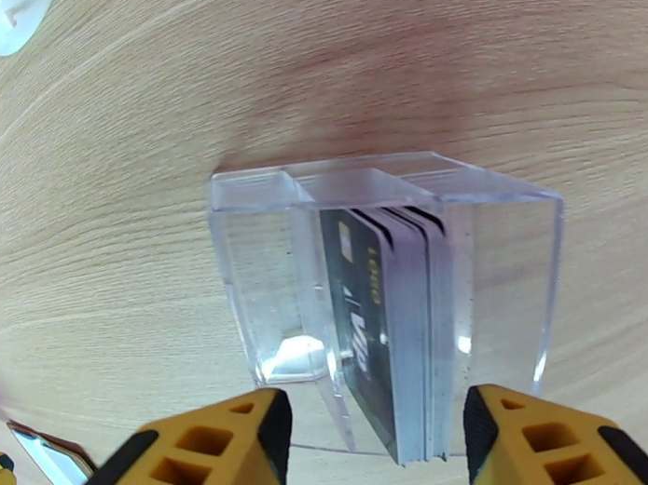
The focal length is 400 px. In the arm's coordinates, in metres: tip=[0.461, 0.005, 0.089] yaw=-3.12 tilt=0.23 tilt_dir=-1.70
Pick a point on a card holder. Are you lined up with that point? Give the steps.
Card holder: at (503, 221)
Spot straight below the gripper: (371, 279)
Offset right in the image ≈ 0.058 m
Offset up in the image ≈ 0.025 m
Image right, in the arm's axes = (cos(yaw), sin(yaw)) = (cos(-3.12), sin(-3.12)) = (-1.000, -0.022)
Image up, in the arm's axes = (-sin(yaw), cos(yaw)) = (0.022, -1.000)
Move = offset right × image right + offset up × image up = 0.058 × (-1.000, -0.022) + 0.025 × (0.022, -1.000) = (-0.057, -0.026) m
Goal = tip + move = (0.461, 0.005) + (-0.057, -0.026) = (0.404, -0.021) m
Distance to move = √((-0.057)² + (-0.026)²) = 0.063 m
Lined up (within 0.02 m)? 0.063 ≥ 0.02, so no
